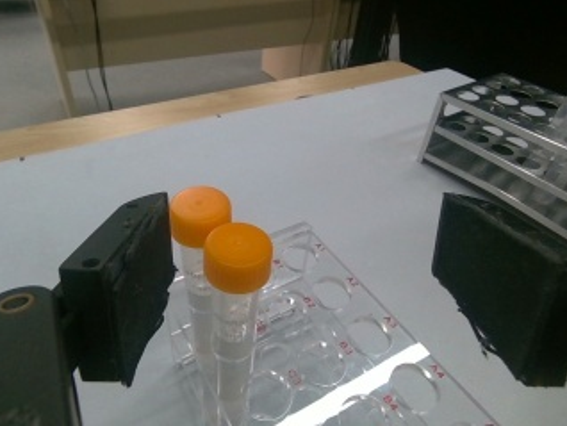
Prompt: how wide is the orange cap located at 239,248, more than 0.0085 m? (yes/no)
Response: Yes.

